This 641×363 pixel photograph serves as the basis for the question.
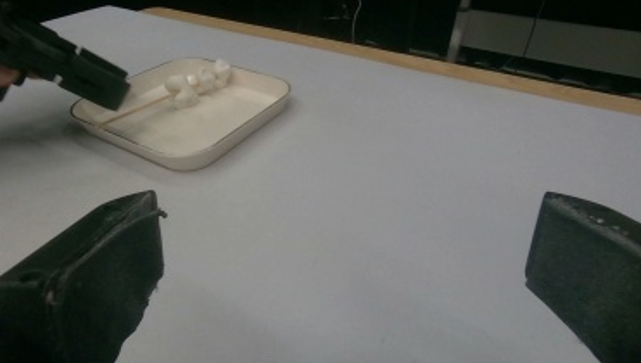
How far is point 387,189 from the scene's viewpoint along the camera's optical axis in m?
0.263

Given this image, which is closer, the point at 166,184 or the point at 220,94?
the point at 166,184

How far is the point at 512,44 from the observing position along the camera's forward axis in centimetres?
155.8

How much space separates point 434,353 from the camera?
0.564ft

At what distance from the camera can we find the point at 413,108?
36.0 cm

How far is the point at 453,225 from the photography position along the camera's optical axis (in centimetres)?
23.7

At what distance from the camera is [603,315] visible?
2.91 inches

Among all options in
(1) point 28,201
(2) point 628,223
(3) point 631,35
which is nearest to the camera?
(2) point 628,223

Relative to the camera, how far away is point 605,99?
0.423 m

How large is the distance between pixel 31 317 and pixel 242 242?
0.550 feet

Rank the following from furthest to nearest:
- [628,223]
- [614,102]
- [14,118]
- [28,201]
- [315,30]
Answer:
[315,30] > [614,102] > [14,118] > [28,201] > [628,223]

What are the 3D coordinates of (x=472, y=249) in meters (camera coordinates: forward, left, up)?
(0.222, -0.089, -0.040)

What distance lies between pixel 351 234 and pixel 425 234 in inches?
1.78

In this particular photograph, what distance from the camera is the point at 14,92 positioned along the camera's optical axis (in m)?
0.366

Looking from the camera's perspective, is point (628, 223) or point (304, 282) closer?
point (628, 223)

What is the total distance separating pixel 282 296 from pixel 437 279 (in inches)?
3.31

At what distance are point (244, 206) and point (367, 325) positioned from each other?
11.0 centimetres

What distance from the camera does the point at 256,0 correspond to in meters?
1.651

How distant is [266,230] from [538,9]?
1646mm

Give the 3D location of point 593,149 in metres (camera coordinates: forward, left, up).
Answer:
(0.308, -0.219, 0.026)

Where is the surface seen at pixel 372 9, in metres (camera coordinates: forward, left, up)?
(1.770, -0.241, 0.805)

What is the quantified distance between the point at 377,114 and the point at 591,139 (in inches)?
7.00

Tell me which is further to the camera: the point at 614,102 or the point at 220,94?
the point at 614,102
